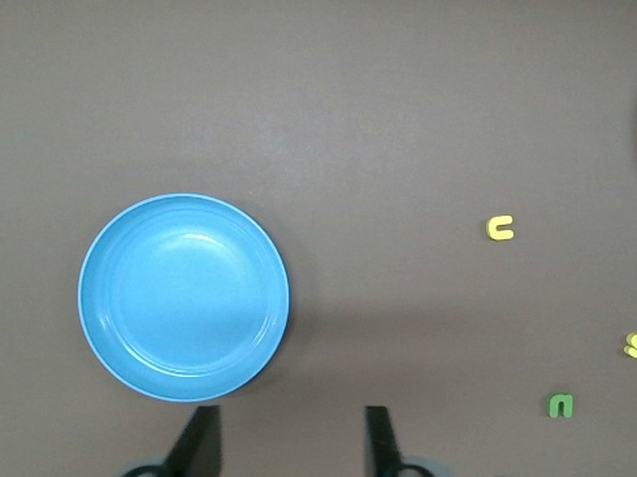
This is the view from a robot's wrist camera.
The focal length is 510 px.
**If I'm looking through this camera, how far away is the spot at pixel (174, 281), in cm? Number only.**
49.1

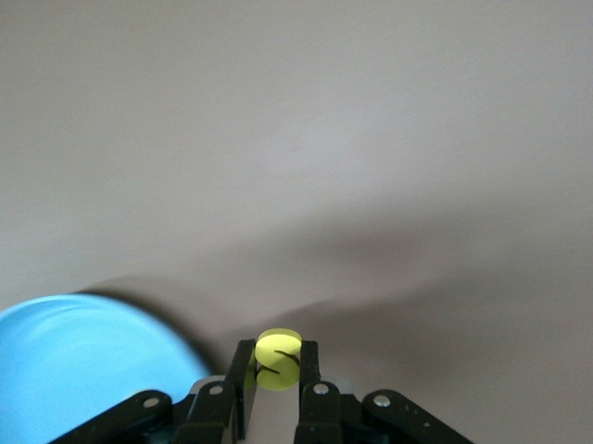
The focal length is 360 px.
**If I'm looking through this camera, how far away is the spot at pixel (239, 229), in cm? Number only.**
23.2

